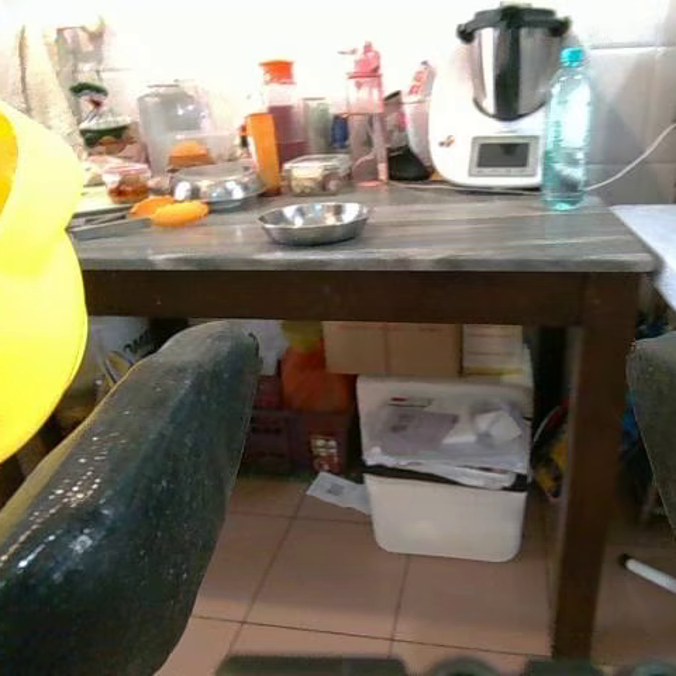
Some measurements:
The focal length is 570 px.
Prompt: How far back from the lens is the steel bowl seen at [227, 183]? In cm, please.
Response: 98.1 centimeters

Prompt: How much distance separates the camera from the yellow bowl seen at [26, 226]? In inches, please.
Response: 6.0 inches

